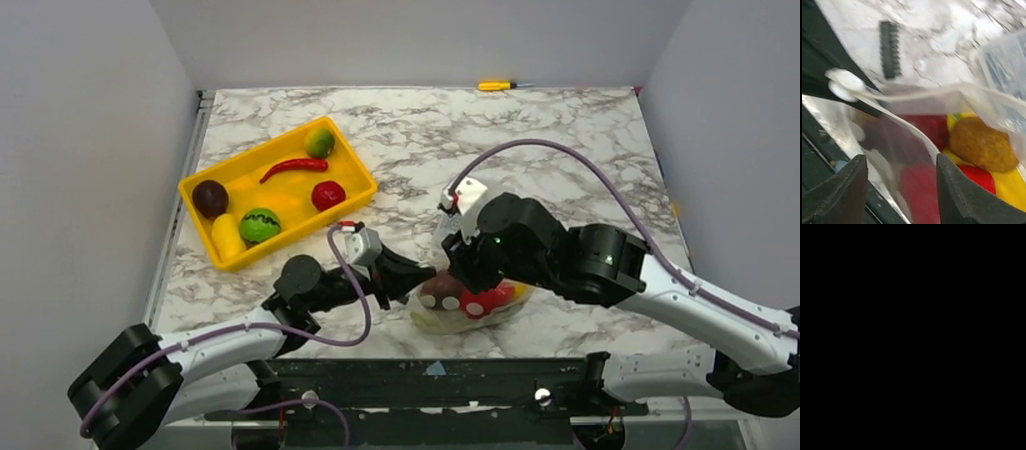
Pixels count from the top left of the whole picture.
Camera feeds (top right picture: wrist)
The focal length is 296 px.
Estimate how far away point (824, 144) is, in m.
0.40
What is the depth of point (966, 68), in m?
0.40
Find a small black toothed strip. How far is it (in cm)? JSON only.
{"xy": [889, 49], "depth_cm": 39.5}
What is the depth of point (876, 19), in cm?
40.1
